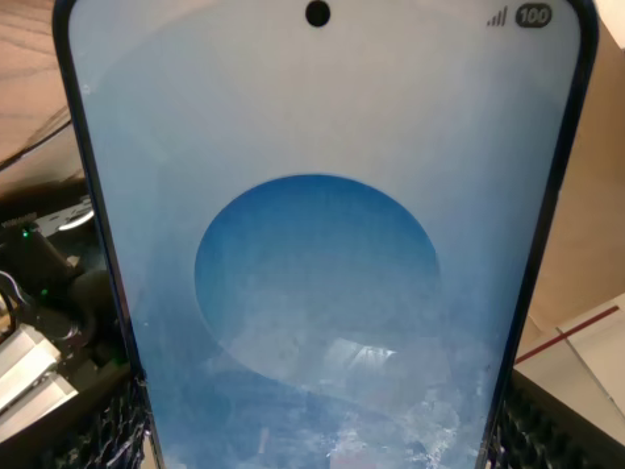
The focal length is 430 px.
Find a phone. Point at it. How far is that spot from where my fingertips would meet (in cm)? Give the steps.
Where the fingertips would meet: pixel (318, 389), depth ≈ 9.5 cm
Phone: pixel (324, 138), depth ≈ 6.6 cm
Ahead = object depth − fingertip depth = 6.6 − 9.5 = -2.9 cm
Right of the fingertips ≈ 0.1 cm
Down from the fingertips ≈ -4.9 cm
Distance = √(ahead² + right² + down²) = √((-2.9)² + 0.1² + (-4.9)²) = 5.7 cm
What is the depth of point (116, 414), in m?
0.08
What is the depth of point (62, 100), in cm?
34.4
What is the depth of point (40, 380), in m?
0.44
